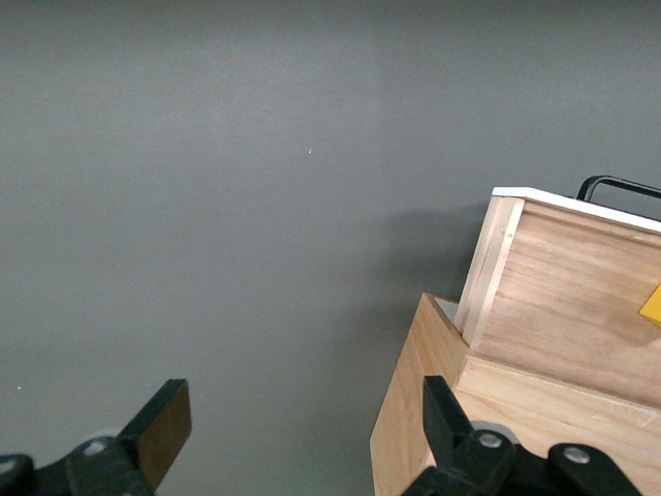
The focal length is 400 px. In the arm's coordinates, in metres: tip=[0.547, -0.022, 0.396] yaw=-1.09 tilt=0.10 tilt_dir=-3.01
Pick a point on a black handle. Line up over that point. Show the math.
Black handle: pixel (591, 183)
Spot straight below the gripper: (335, 244)
Error right in the picture ≈ 0.263 m
Error up in the picture ≈ 0.080 m
Picture right, in the arm's axes = (cos(yaw), sin(yaw)) = (cos(-1.09), sin(-1.09)) = (0.462, -0.887)
Picture up, in the arm's axes = (-sin(yaw), cos(yaw)) = (0.887, 0.462)
Move = error right · picture right + error up · picture up = 0.263 · (0.462, -0.887) + 0.080 · (0.887, 0.462) = (0.192, -0.196) m
Target = tip + move = (0.547, -0.022) + (0.192, -0.196) = (0.739, -0.218) m
Distance to move = √(0.192² + (-0.196)²) = 0.274 m
Lined up before moving (within 0.02 m)? 0.274 ≥ 0.02, so no
